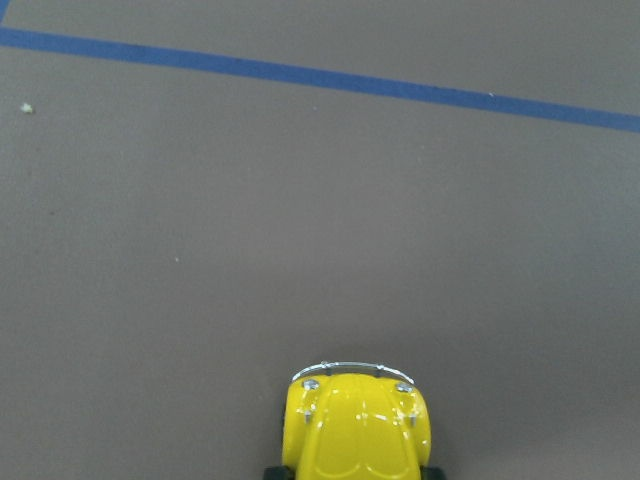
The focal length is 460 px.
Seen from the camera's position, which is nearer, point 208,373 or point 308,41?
point 208,373

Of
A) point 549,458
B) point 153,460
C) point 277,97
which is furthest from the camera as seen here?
point 277,97

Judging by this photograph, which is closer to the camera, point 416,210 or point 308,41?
point 416,210

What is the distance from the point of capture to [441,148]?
0.714 ft

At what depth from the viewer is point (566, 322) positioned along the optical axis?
19.9 centimetres

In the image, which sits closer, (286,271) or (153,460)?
(153,460)

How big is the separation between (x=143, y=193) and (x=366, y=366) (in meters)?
0.113

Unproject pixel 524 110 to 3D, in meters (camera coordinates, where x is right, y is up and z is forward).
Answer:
(0.102, 0.066, 0.232)

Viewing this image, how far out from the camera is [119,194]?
18.8 centimetres

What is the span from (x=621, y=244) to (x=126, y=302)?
218 millimetres

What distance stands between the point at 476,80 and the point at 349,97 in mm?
68

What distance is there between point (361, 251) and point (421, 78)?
9.7cm

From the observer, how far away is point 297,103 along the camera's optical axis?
0.704ft

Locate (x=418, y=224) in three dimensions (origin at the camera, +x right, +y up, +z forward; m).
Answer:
(0.043, 0.008, 0.203)

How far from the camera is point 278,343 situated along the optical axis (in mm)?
178

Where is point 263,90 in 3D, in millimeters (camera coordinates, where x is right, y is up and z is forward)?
(-26, 70, 214)

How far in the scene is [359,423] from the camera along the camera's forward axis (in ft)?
0.448

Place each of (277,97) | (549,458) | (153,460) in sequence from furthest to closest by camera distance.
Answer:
(277,97), (549,458), (153,460)

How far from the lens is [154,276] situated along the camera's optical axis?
0.588ft

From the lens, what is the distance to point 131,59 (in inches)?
8.23

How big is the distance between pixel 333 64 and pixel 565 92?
12.2cm

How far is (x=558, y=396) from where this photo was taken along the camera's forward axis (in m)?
0.188

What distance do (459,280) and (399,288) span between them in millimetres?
27
